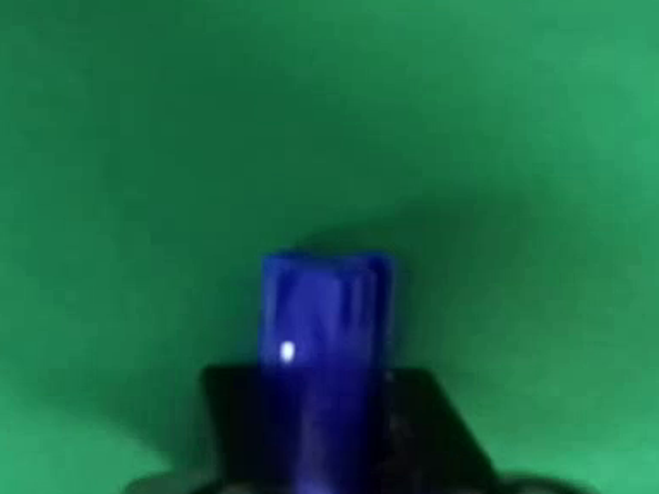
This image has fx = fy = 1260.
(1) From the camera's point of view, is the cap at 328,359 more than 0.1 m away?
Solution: Yep
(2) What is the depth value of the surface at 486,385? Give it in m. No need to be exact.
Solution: 0.19 m
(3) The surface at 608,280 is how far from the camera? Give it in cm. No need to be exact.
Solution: 19 cm
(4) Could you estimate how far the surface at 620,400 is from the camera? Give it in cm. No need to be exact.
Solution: 19 cm
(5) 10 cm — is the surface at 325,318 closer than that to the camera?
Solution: Nope
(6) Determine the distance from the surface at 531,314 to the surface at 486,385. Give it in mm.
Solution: 12 mm
